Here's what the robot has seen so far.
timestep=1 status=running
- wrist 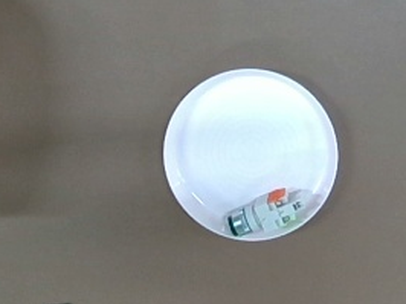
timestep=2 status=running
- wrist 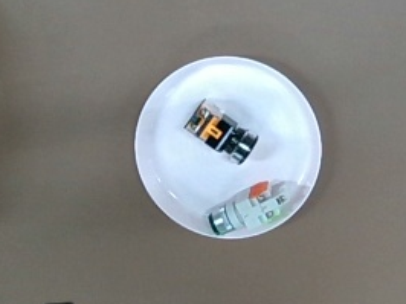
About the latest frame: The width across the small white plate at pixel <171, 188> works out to 7.3 inches.
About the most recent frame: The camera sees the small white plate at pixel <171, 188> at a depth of 23.5 inches.
